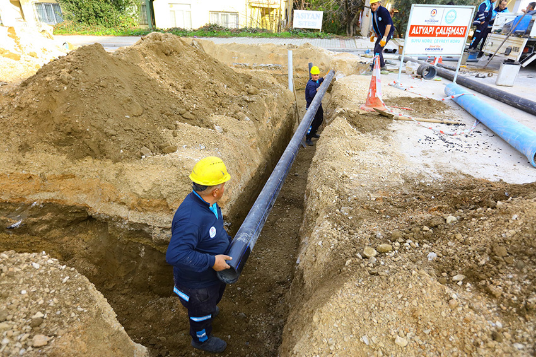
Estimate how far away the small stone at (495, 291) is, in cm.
218.4
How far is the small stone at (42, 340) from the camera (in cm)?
207.0
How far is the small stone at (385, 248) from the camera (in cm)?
280.4
